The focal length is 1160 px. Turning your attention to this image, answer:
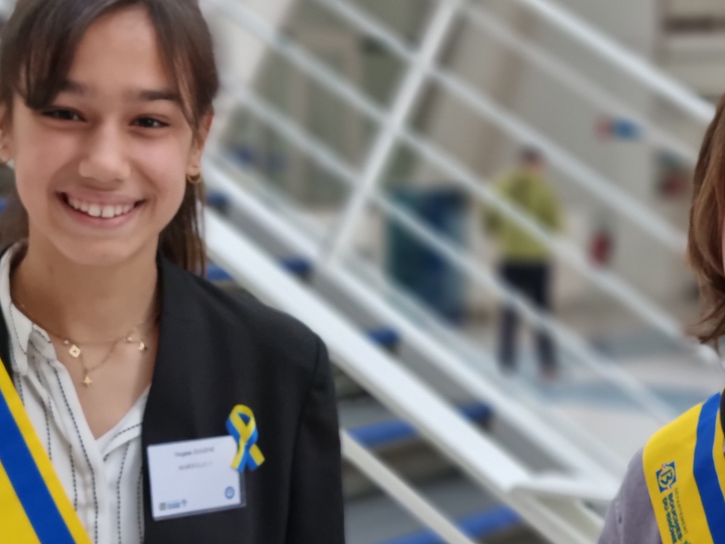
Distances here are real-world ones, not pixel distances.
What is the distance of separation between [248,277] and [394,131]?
706 mm

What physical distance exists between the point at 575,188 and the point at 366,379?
8.27 meters

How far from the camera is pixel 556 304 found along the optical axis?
10.0m

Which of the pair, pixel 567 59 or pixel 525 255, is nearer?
pixel 525 255

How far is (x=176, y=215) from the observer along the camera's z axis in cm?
117

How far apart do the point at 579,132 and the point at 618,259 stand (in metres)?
1.20

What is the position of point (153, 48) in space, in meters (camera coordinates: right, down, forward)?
(-0.18, -0.19, 1.01)

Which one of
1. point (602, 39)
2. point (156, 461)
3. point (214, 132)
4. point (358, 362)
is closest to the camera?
point (156, 461)

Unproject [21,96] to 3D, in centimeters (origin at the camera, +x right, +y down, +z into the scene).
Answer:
(-29, -15, 101)

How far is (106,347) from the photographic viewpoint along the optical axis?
3.55ft

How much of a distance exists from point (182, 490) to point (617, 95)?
30.3ft

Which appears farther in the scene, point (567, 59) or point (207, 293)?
point (567, 59)

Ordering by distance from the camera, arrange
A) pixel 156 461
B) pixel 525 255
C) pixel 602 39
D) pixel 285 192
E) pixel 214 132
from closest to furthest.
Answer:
pixel 156 461 < pixel 602 39 < pixel 214 132 < pixel 525 255 < pixel 285 192

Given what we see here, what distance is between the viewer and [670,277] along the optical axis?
10.4 meters

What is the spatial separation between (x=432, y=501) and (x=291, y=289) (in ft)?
2.17

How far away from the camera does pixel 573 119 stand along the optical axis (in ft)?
34.0

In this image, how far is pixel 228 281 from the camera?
1899 millimetres

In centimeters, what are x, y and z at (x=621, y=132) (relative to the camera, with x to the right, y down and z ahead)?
(68, -37, 301)

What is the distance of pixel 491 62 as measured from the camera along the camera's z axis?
907 cm

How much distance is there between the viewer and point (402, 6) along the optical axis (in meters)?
10.4

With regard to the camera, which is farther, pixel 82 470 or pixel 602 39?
pixel 602 39

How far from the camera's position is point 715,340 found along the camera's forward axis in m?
1.10

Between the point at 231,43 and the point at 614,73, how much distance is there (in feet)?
22.2
